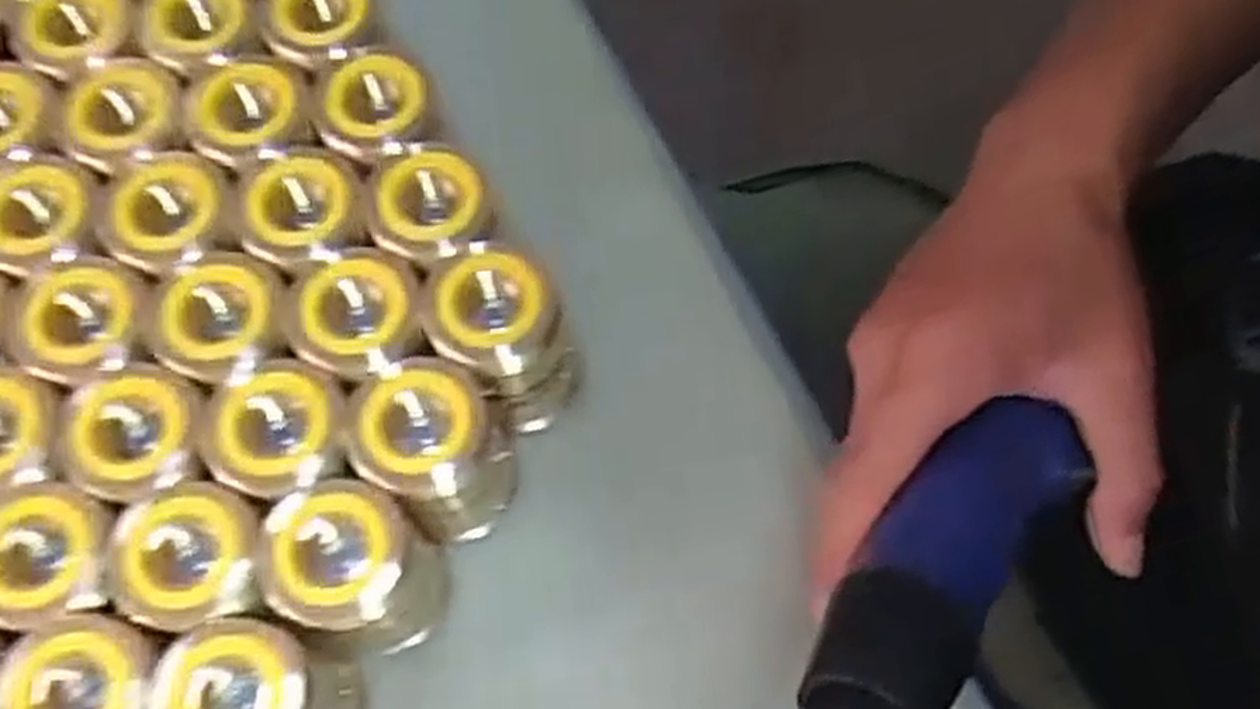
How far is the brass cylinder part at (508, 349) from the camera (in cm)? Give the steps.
Opposite edges: (434, 265), (569, 397)
True size ≈ 6.2 cm
Size in pixels = √((569 - 434)² + (397 - 265)²) = 189 px
Focal length ≈ 1110 px
Depth = focal length × true size / size in pixels = 1110 × 6.2 / 189 = 36.4 cm
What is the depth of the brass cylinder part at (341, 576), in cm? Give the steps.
Opposite edges: (259, 565), (447, 565)
True size ≈ 5.8 cm
Size in pixels = 447 - 259 = 188 px
Depth = focal length × true size / size in pixels = 1110 × 5.8 / 188 = 34.2 cm
